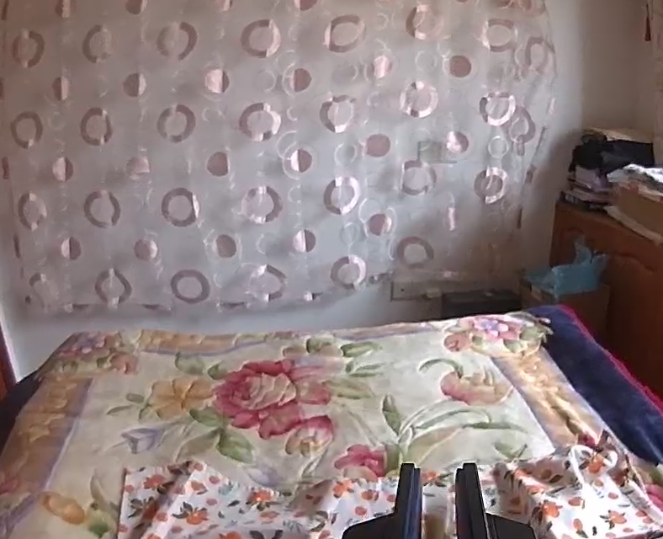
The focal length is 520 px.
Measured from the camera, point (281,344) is 1.3 m away.
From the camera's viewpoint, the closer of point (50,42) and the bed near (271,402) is the bed near (271,402).
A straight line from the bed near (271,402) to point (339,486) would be 0.4 m long.
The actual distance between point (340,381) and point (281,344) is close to 0.2 m.
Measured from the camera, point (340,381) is 1.2 m away.
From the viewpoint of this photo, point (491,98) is 2.0 m away.
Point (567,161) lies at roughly 2.1 m from the camera.
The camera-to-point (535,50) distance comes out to 1.9 m.
